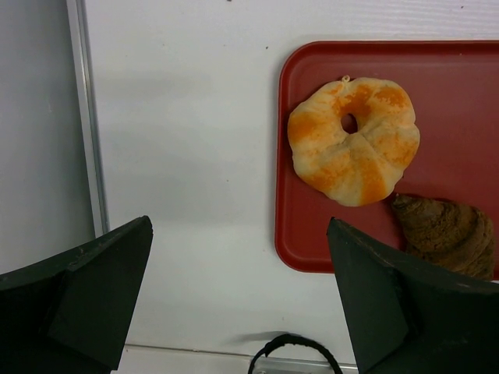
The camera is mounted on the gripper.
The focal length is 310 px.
Along the approach direction, how far must the gripper still advance to reach the tray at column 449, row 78?
[A] 10 centimetres
[B] 16 centimetres
B
In gripper-forward terms, how far away is the croissant at column 449, row 234 from the tips?
[A] 11 centimetres
[B] 5 centimetres
B
Operator question: is the croissant at column 449, row 234 on the right of the gripper?
[A] No
[B] Yes
B
